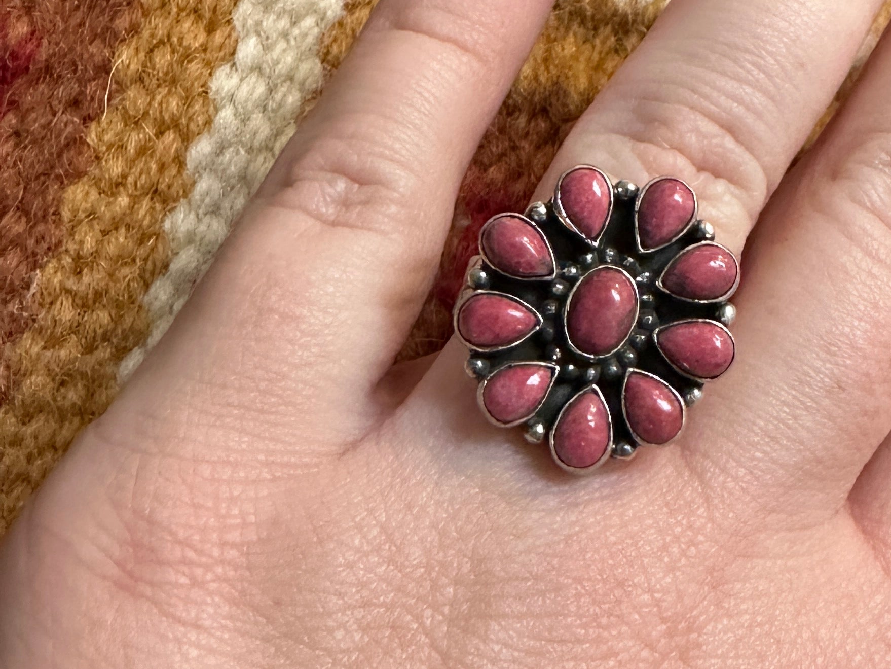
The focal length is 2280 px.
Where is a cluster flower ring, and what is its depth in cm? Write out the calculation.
Pixel: (597, 315)
Opposite edges: (528, 438), (675, 176)
Span in the image = sqrt((675 - 528)**2 + (438 - 176)**2) = 300 px
True span ~ 2.8 cm
Depth = focal length * true span / span in the image = 2280 * 2.8 / 300 = 21.3 cm
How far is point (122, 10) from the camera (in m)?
0.253
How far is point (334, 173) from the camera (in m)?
0.225
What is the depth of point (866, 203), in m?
0.228
